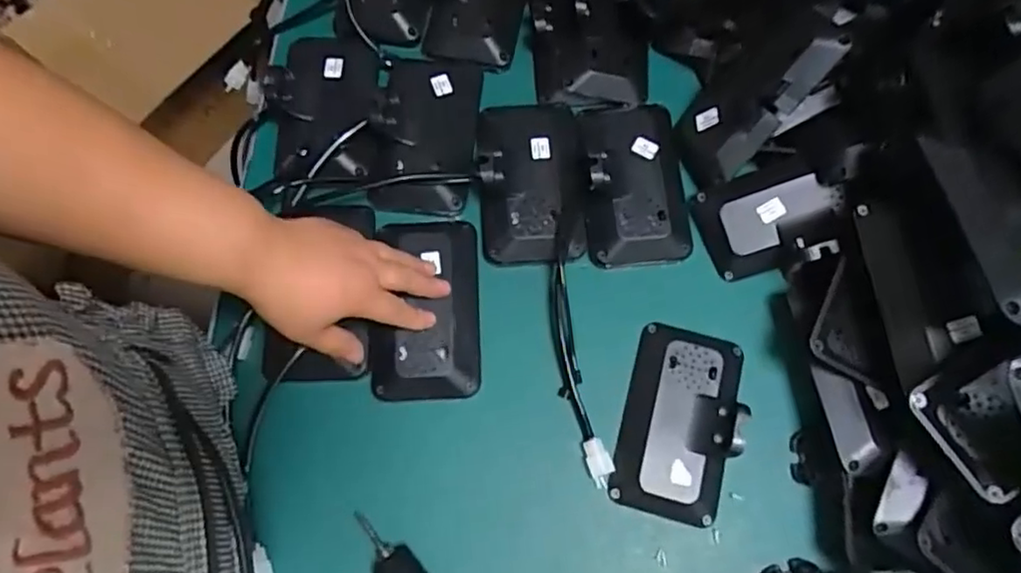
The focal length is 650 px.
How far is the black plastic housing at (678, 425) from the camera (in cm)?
52.8
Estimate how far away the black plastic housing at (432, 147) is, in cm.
59.7
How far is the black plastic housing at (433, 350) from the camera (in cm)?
56.6
